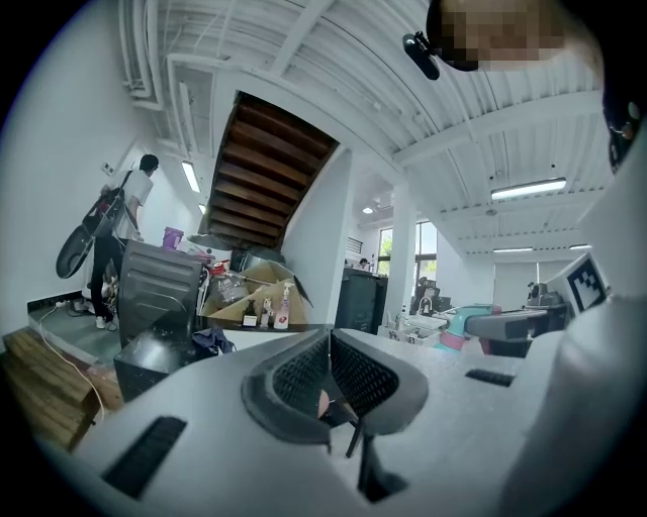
The surface at (344, 289) vs the surface at (380, 330): is the first one nearer the camera? Return a boolean.
Answer:
False
What's the distance to the surface at (335, 145) from the camera position? Reply in plain English.
Answer:
1.60 m.
Could you tell me how far apart the surface at (380, 330) and the surface at (444, 185) really are? Reply in plain English.
Answer:
Looks like 2.44 m.
Work out how far the surface at (360, 123) is from the camera's viewpoint. Reply in plain English.
Answer:
Maybe 1.31 m.
Depth of the surface at (444, 185) from the viewer? Reply in plain English.
Answer:
1.97 m.
How far is the surface at (394, 254) located from the surface at (335, 145)? Reply in plain English.
Answer:
Approximately 1.52 m.
Camera distance of the surface at (394, 254)? Reply in plain English.
Answer:
About 1.78 m from the camera.
Is the surface at (254, 220) less than 6 m out from the lens? Return a boolean.
Answer:
True
